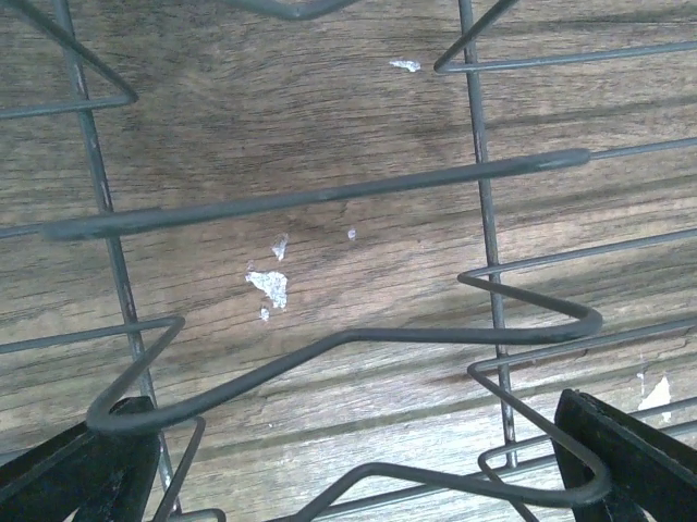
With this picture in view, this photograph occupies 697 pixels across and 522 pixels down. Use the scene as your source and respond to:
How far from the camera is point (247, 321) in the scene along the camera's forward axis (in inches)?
5.74

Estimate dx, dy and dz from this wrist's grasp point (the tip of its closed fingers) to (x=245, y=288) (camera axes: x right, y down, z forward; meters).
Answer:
(-0.037, -0.027, 0.049)

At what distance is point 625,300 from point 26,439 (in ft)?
0.728

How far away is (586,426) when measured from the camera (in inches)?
3.18

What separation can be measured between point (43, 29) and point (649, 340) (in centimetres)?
23.8

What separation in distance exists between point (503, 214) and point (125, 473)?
13.5 centimetres

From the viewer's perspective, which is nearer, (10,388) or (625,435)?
(625,435)

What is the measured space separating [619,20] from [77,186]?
0.629 ft

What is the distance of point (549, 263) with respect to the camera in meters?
0.159

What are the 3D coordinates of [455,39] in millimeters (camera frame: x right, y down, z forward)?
(35, -76, 143)

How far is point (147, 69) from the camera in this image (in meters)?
0.131

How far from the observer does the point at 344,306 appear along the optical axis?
15.0cm

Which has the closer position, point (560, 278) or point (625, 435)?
point (625, 435)

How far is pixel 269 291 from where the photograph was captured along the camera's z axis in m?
0.145

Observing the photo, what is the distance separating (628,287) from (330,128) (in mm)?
129

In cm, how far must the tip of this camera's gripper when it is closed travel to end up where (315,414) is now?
6.4

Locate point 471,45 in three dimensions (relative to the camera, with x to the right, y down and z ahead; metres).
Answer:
(0.040, -0.075, 0.144)

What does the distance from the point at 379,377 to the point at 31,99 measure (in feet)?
0.470

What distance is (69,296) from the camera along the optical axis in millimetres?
137

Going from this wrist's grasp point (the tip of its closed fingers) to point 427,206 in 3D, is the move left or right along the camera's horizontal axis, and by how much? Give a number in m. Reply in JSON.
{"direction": "right", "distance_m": 0.025}

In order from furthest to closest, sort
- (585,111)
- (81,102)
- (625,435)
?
1. (585,111)
2. (81,102)
3. (625,435)

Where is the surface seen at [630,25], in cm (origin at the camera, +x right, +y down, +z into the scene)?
(9.9, -8.5, 15.0)

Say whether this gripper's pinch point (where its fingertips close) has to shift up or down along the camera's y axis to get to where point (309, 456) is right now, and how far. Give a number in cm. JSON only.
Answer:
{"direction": "down", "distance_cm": 3.6}

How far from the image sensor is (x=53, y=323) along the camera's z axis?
137 mm

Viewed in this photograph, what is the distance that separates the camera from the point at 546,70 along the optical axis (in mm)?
148

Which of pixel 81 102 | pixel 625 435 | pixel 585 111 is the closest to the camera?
pixel 625 435
